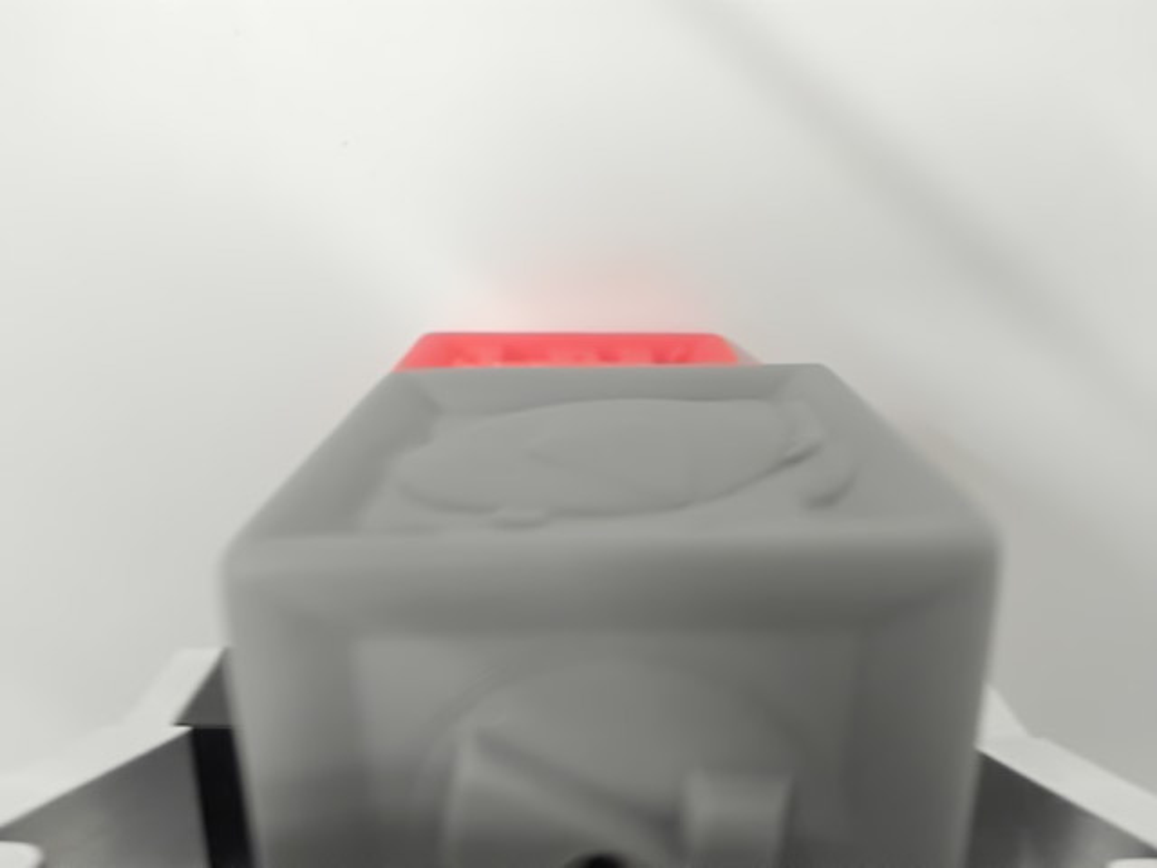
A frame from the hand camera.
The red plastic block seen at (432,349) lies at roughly 15 cm from the camera.
